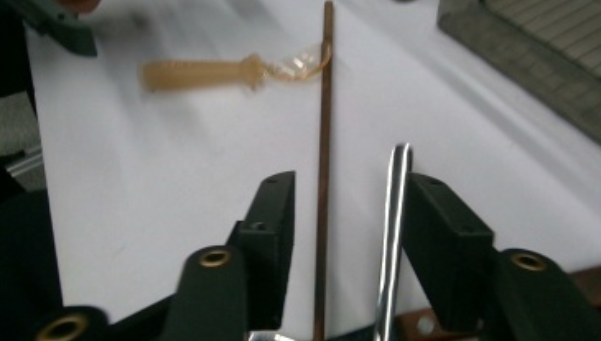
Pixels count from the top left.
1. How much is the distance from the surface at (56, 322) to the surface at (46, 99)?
Straight line: 25.8 cm.
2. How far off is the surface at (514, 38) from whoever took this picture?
It's roughly 18.5 cm from the lens.
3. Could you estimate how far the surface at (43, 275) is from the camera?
The surface at (43, 275) sits about 21.8 cm away.
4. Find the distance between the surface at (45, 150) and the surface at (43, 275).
They're about 7.8 cm apart.
